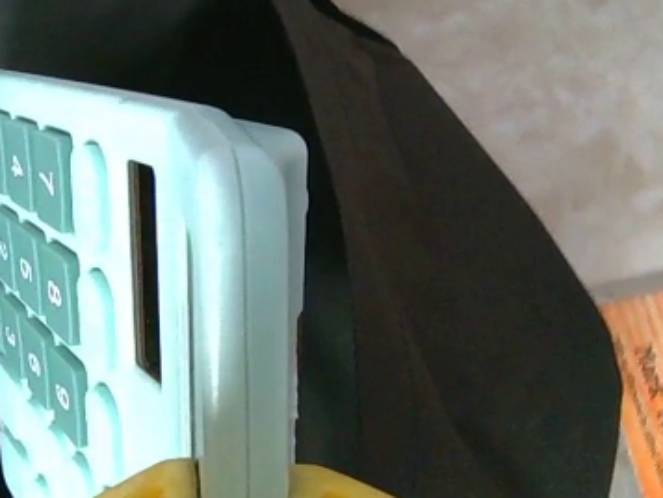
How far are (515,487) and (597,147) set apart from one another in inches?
9.91

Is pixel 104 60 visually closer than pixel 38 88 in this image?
No

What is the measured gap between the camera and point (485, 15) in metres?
0.474

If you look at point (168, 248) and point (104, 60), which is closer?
point (168, 248)

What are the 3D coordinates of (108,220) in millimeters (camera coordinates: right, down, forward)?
(-34, -4, 109)

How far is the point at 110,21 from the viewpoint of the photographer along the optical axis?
200mm

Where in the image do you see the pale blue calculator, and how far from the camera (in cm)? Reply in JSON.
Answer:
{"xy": [110, 298], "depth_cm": 11.5}

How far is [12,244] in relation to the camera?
0.152 m

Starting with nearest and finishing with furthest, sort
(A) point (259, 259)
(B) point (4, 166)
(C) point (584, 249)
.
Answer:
(A) point (259, 259), (B) point (4, 166), (C) point (584, 249)

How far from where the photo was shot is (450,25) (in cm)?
48.3

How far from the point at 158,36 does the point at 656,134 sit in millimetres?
301

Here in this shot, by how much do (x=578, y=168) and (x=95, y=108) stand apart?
35.5 centimetres

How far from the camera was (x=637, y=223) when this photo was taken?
1.301 feet

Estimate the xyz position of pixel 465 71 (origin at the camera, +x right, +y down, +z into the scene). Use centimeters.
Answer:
(8.2, -11.1, 46.7)

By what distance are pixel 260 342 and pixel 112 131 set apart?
47 mm

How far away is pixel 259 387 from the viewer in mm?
72

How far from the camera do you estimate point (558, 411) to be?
228 millimetres

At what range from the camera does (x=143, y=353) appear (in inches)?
4.27
